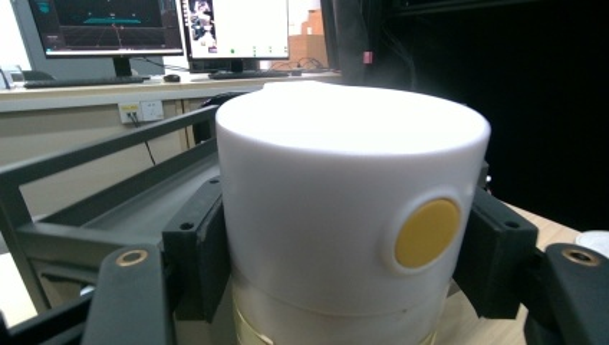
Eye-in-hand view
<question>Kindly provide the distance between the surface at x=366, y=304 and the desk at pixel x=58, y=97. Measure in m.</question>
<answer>1.55 meters</answer>
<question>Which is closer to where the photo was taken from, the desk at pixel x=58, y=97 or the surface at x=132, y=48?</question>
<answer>The desk at pixel x=58, y=97</answer>
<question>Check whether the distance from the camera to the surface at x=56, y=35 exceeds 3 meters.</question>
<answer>No</answer>
